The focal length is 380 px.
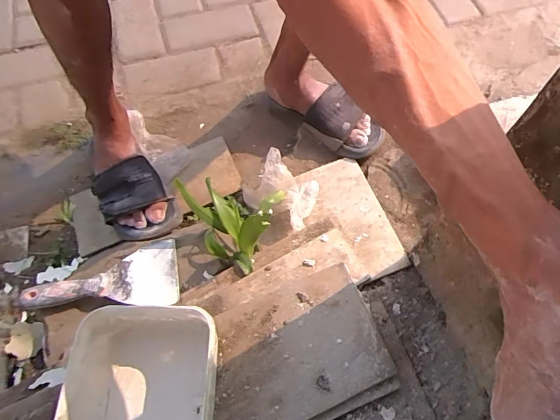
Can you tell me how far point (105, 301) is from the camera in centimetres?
55.7

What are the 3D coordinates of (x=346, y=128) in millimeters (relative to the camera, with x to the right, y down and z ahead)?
(120, -145, 676)

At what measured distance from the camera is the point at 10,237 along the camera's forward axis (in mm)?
720

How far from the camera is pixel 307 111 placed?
0.698 meters

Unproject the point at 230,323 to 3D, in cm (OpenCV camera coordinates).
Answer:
(-6.1, 14.2, 49.0)

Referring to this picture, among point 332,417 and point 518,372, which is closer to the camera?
point 518,372

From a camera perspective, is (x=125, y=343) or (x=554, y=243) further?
(x=125, y=343)

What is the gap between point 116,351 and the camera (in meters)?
0.472

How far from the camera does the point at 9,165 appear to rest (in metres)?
0.796

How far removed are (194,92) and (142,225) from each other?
324 millimetres

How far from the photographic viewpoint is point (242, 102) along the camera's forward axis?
2.647 feet

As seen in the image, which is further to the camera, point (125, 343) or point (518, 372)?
point (125, 343)

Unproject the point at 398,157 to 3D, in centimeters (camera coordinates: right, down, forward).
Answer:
(21.4, -9.5, 67.1)

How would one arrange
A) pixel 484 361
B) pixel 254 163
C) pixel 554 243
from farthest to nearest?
pixel 254 163 → pixel 484 361 → pixel 554 243

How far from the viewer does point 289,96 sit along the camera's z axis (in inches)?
27.33

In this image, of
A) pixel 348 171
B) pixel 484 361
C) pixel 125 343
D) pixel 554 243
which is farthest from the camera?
pixel 348 171

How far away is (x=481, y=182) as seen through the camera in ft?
0.603

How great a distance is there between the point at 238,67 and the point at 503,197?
755mm

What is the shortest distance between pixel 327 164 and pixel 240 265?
0.255 m

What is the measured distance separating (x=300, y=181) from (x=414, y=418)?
39.6 cm

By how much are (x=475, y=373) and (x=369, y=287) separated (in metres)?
0.174

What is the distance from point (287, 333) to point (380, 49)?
0.369 meters

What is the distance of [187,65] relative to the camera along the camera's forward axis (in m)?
0.852
